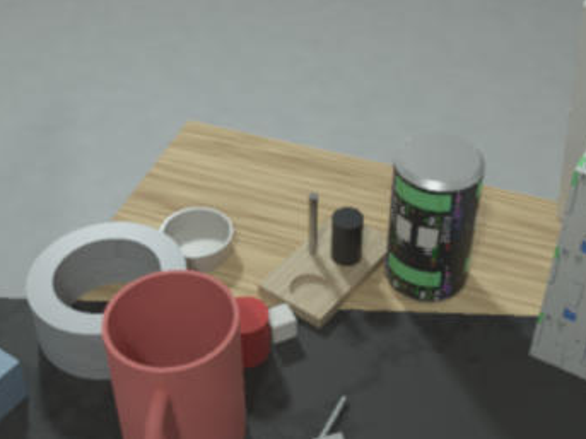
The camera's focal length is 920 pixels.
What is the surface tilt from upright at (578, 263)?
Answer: 0°.
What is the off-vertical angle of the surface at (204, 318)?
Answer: 0°.
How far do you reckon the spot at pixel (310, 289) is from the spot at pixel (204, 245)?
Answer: 4 in.
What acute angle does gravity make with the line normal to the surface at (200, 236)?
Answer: 0°.
